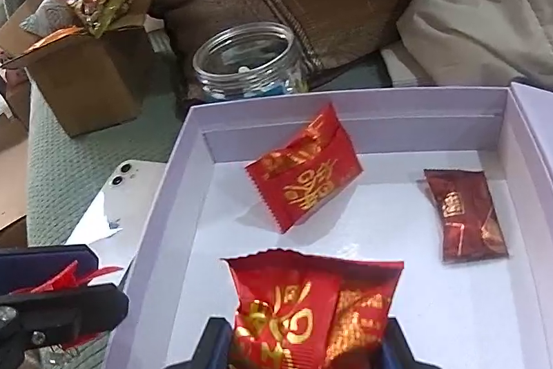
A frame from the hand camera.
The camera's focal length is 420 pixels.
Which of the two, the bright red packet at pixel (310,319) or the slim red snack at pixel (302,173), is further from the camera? the slim red snack
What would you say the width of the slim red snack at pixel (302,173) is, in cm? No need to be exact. ~4 centimeters
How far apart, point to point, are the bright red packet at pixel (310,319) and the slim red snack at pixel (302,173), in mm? ~154 millimeters
